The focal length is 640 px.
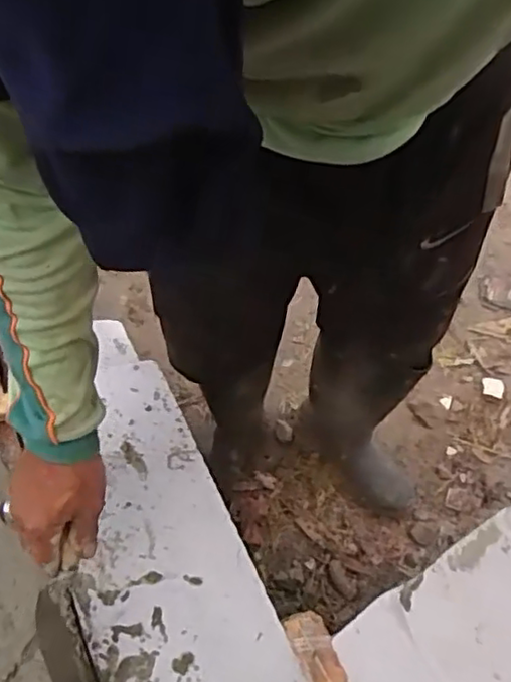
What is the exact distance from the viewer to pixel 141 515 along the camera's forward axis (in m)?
0.697

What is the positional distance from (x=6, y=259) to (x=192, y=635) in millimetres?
428

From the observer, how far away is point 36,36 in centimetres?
19.1

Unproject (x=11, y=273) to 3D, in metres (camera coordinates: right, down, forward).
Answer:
(-0.174, -0.048, 0.437)

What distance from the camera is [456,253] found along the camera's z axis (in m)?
0.722

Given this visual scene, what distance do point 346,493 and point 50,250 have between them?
2.836 ft

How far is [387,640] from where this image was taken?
53.2cm

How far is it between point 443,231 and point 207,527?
0.402 meters

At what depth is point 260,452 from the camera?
118.8 cm

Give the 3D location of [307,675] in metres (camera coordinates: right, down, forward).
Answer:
(0.052, 0.344, 0.638)

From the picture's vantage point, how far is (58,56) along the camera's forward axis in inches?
7.62

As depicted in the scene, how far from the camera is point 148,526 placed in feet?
2.272

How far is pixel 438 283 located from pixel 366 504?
54.7cm

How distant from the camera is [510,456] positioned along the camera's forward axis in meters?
1.270

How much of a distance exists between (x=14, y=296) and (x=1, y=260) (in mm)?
33

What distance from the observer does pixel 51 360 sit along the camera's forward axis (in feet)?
1.577

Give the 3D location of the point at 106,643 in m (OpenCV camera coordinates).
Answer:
(-0.149, 0.303, 0.596)

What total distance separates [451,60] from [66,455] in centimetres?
38.0
